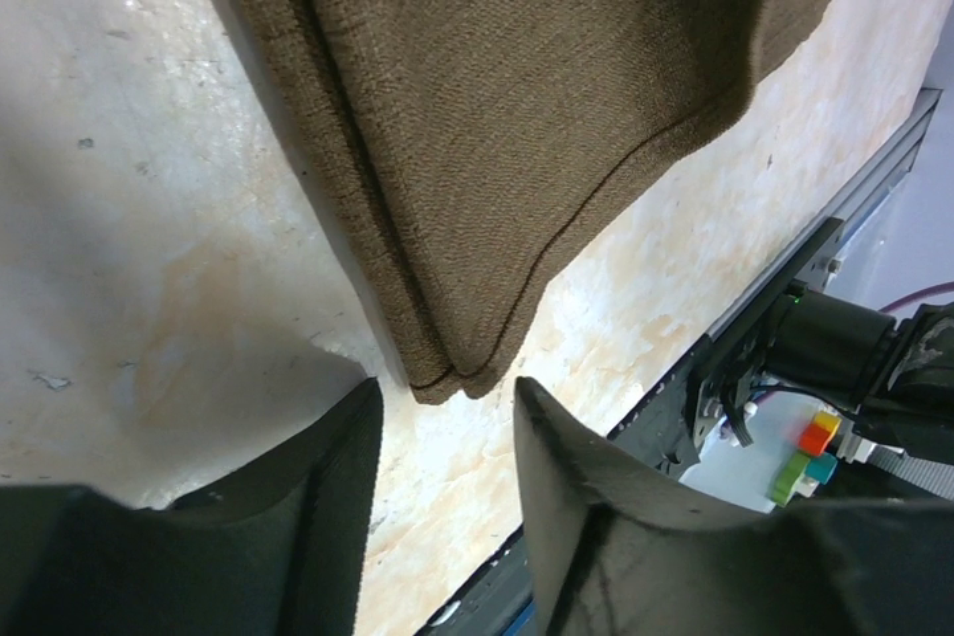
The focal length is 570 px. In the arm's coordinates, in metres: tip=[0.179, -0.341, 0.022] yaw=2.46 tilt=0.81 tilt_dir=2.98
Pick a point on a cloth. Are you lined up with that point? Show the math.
Cloth: pixel (498, 113)
Where the gripper would land if it went straight down: (431, 383)
Offset right in the picture ≈ 0.023 m
Offset up in the picture ≈ 0.067 m
Picture right, in the arm's axes = (cos(yaw), sin(yaw)) = (cos(2.46), sin(2.46)) = (-0.777, 0.630)
Picture up, in the arm's axes = (-sin(yaw), cos(yaw)) = (-0.630, -0.777)
Move = offset right × picture right + offset up × picture up = 0.023 × (-0.777, 0.630) + 0.067 × (-0.630, -0.777) = (-0.060, -0.038) m
New position = tip + move = (0.179, -0.341) + (-0.060, -0.038) = (0.119, -0.379) m
Length of the move = √((-0.060)² + (-0.038)²) = 0.071 m
Lined up (within 0.02 m)? 0.071 ≥ 0.02, so no
